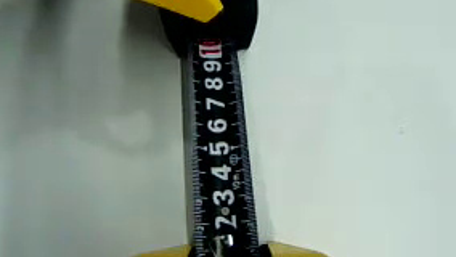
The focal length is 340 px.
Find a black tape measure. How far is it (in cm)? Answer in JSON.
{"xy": [225, 230], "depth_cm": 11.5}
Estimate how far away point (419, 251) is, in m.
0.115
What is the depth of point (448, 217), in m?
0.120
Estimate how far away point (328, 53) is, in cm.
16.3
